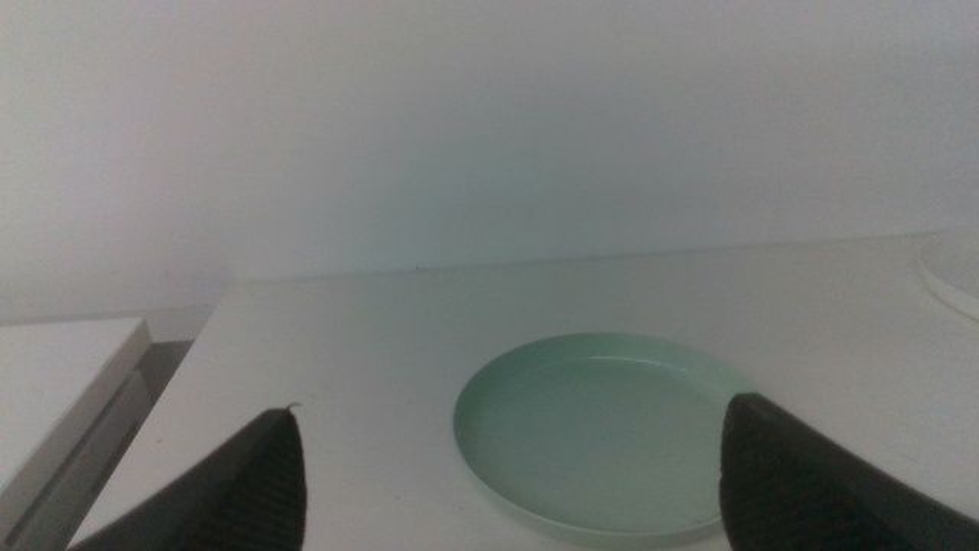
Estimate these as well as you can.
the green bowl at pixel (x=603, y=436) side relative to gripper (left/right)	right
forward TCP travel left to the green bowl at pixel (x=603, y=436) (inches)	9.8
